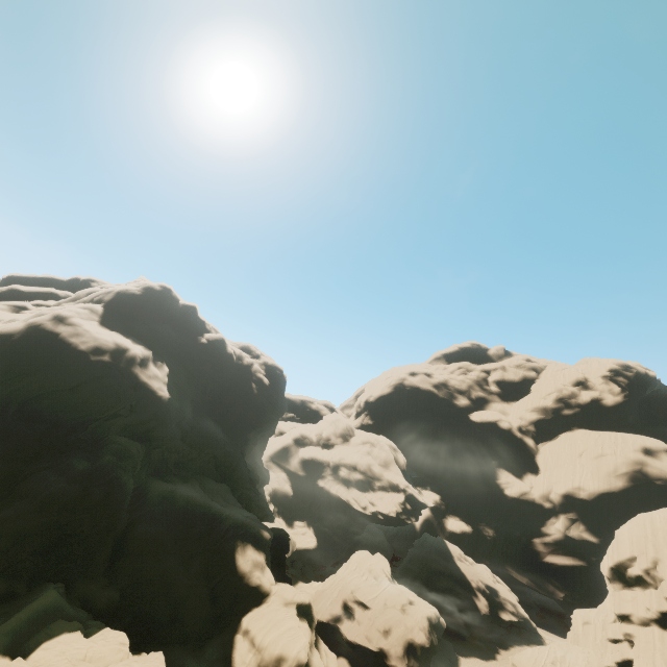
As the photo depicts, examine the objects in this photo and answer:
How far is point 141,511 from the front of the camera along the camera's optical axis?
1201 inches

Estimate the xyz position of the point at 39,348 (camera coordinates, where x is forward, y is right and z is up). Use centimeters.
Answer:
(2948, -2603, -134)

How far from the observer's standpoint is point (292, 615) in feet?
93.4

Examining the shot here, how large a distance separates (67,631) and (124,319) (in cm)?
3091

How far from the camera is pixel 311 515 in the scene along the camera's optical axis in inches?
2724

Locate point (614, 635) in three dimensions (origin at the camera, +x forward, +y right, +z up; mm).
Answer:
(41688, 35109, -37714)

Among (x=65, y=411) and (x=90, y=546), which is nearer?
(x=90, y=546)

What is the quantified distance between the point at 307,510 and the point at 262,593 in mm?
42554

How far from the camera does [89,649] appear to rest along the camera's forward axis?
59.5 feet

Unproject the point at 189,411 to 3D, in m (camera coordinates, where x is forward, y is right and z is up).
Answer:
(41.28, -17.87, -9.61)

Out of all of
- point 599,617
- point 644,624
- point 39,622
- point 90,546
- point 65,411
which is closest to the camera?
point 39,622

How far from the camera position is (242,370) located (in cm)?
5459

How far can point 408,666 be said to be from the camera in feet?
122

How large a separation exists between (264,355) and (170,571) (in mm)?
39085

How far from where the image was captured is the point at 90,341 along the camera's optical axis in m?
31.9

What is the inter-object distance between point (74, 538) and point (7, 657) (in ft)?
29.9

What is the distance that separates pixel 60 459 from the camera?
89.9 feet

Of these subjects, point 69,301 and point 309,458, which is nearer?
point 69,301

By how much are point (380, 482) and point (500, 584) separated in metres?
28.0

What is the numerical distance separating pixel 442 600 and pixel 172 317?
210 feet

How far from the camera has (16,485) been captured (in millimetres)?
25094

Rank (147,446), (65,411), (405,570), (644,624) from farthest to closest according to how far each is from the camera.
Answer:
(405,570)
(644,624)
(147,446)
(65,411)

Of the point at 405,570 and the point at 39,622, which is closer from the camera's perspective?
the point at 39,622
